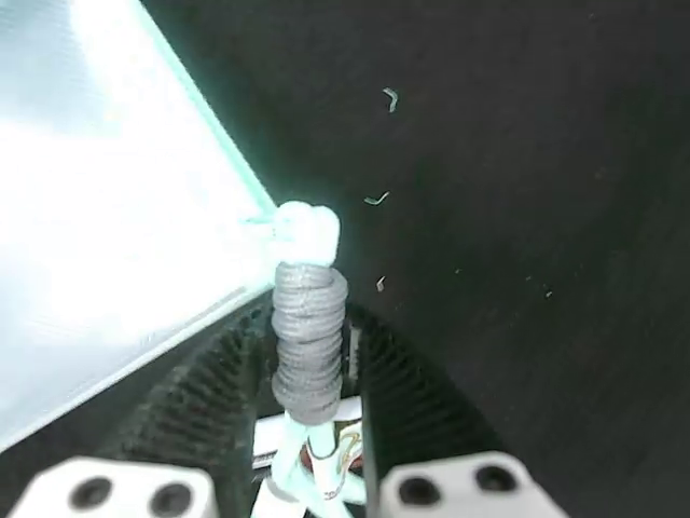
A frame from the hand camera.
Point 123,478 or the white knot at 308,229: which one is nearer the camera?
Point 123,478 is in front.
